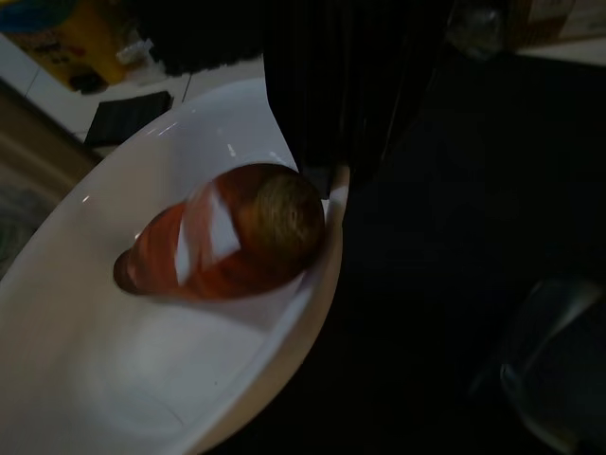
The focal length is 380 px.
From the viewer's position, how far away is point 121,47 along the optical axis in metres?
0.545

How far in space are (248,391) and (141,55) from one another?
0.588 m

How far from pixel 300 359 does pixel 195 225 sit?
0.154ft

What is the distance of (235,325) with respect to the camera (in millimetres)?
150

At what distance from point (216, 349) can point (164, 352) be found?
2.8 centimetres

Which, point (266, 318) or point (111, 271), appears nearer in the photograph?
point (266, 318)

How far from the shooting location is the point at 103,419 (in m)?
0.151

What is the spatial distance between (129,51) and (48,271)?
0.470 meters

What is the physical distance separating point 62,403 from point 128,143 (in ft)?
0.388

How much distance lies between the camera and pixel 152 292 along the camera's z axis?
14.7 cm

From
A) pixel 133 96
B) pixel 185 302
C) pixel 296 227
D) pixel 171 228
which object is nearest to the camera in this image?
pixel 296 227

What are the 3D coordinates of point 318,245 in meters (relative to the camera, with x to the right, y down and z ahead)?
(0.004, 0.005, 0.094)

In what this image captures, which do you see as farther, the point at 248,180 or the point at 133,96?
the point at 133,96

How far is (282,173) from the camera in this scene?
91 millimetres

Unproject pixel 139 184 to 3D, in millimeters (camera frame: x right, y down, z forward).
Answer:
(-83, -20, 194)

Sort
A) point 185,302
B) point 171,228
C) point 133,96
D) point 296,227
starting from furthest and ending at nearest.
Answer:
point 133,96 → point 185,302 → point 171,228 → point 296,227

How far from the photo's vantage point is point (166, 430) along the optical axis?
0.142 meters

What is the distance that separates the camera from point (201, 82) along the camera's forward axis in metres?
0.541

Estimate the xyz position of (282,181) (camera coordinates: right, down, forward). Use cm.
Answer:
(-0.5, -1.0, 8.9)

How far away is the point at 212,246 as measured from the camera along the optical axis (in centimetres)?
10.1

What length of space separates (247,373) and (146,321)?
0.108 metres

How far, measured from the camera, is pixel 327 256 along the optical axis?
0.094 m

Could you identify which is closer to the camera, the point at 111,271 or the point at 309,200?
the point at 309,200
